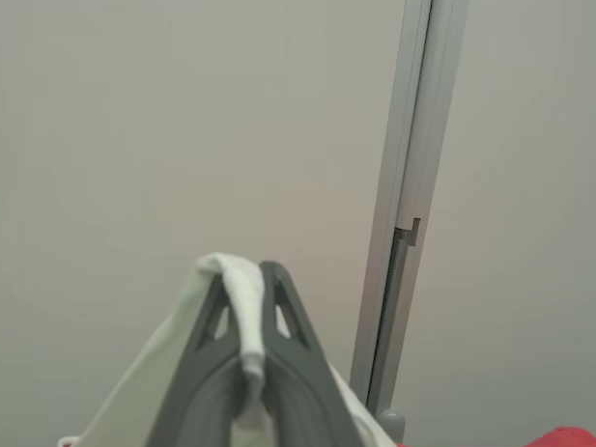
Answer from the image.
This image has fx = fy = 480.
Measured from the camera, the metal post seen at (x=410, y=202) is 58.1 cm away.
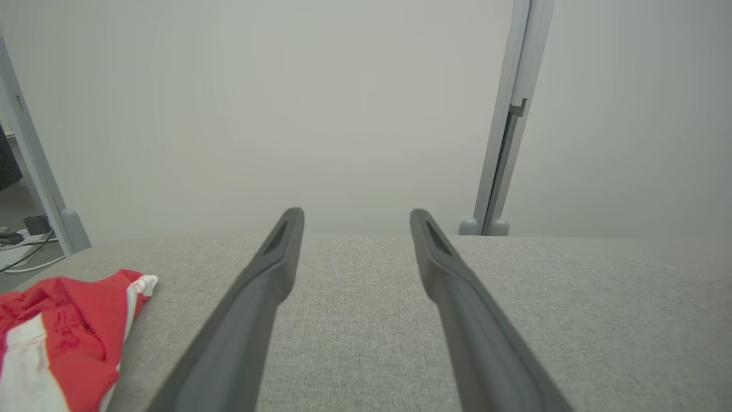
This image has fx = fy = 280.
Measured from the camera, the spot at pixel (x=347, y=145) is 57.8 cm away.
